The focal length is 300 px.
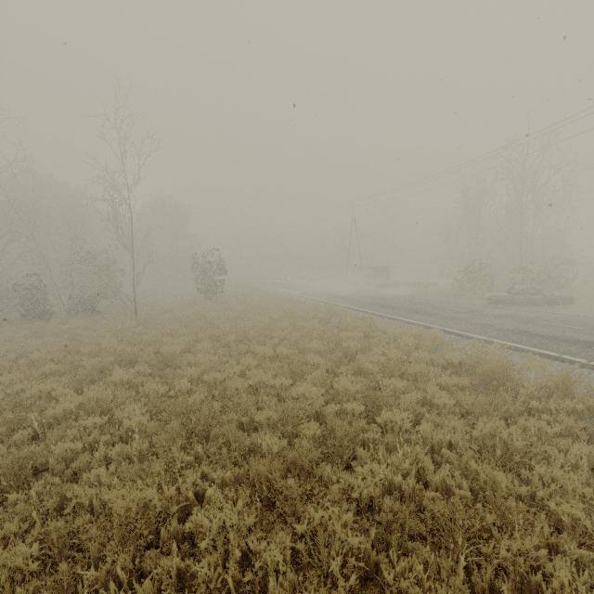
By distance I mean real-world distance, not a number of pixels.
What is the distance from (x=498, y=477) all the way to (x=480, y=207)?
1095 inches

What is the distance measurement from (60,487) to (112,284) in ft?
53.3

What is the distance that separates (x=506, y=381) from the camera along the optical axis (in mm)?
6797

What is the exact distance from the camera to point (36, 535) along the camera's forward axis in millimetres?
3422

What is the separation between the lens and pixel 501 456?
4.58 meters

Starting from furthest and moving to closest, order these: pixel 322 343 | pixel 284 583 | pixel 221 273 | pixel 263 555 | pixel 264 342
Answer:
pixel 221 273, pixel 264 342, pixel 322 343, pixel 263 555, pixel 284 583

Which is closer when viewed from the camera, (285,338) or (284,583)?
(284,583)

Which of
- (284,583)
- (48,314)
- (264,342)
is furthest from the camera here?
(48,314)

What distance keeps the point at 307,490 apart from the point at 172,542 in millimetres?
1743

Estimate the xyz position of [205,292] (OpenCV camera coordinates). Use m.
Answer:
(-8.08, -0.37, 26.25)

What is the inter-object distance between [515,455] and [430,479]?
1634mm

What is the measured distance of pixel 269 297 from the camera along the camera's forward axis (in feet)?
87.4

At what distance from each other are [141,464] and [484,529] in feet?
15.3

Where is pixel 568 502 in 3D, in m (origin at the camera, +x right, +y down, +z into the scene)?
(3.16, 2.40, 3.46)

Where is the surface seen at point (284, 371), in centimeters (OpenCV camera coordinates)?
(-35, 211, 838)

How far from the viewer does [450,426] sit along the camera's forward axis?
517 cm

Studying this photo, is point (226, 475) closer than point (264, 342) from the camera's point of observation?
Yes

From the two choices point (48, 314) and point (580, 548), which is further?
point (48, 314)

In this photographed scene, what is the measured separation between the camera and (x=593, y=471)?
176 inches

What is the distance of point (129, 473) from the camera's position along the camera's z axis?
4523 millimetres

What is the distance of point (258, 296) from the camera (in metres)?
29.1
